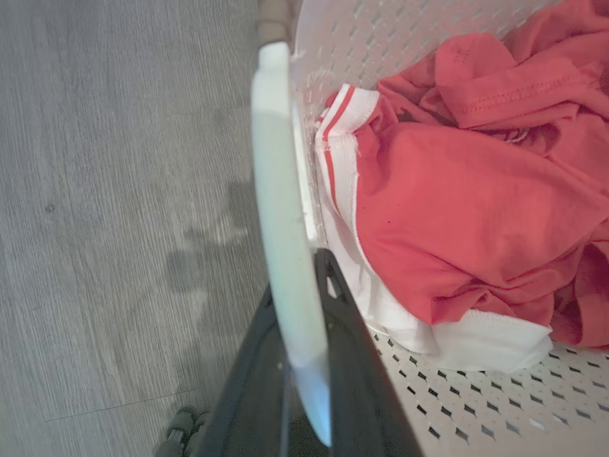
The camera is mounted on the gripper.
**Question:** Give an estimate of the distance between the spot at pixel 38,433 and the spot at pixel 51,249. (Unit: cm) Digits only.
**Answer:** 21.2

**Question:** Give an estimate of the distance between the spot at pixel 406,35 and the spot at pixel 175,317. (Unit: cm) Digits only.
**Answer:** 34.9

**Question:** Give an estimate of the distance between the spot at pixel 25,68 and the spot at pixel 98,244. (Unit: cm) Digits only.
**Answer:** 21.4

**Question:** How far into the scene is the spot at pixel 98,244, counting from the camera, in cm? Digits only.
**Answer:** 35.0

